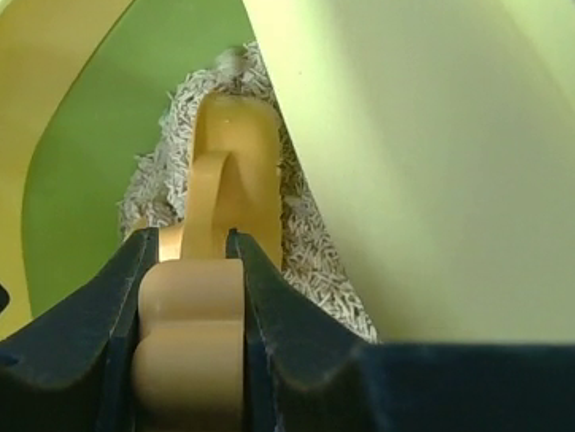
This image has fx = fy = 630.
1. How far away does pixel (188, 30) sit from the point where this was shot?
27.1 centimetres
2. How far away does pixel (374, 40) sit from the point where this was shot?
11.1 centimetres
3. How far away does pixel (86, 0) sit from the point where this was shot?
21.9 centimetres
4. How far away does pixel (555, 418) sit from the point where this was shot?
3.5 centimetres
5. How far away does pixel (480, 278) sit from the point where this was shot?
9.6 centimetres
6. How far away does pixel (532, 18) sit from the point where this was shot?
14.0 centimetres
